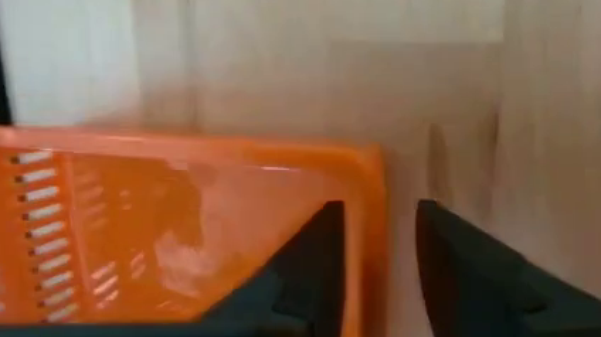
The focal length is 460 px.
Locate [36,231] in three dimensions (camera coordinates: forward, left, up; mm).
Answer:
(181, 97, -23)

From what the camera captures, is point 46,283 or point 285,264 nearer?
point 285,264

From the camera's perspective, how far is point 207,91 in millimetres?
155

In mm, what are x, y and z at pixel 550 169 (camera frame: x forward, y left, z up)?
(115, -66, 0)

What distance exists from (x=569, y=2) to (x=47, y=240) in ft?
0.629

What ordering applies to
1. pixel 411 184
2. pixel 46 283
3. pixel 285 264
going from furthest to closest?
pixel 46 283 > pixel 411 184 > pixel 285 264

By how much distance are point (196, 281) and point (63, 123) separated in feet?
0.265

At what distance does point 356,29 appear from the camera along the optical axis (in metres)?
0.129

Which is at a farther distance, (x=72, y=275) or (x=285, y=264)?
(x=72, y=275)

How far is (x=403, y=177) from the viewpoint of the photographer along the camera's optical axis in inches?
5.27

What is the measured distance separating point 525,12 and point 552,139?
0.033m

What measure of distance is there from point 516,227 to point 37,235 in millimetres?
168

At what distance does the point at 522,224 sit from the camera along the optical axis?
4.82 inches

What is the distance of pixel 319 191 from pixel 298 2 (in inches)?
2.26

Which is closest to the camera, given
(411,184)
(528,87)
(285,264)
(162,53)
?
(285,264)

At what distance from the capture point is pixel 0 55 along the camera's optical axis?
0.631 ft

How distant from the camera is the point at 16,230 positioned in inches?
6.90

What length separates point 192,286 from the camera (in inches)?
6.98

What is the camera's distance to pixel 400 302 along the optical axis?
142 millimetres

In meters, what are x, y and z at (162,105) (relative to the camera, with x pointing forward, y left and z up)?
(0.165, 0.048, 0.022)

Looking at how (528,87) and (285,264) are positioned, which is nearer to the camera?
(285,264)

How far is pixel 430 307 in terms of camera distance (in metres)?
0.096

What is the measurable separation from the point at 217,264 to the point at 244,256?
0.040ft
